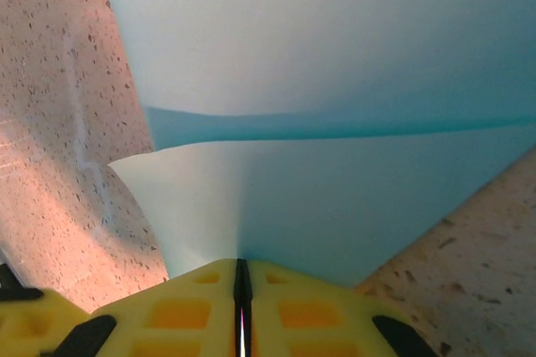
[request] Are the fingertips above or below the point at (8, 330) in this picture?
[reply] above
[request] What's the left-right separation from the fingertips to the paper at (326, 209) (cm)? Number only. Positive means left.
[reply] -1.8
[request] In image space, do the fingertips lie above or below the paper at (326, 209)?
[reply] below
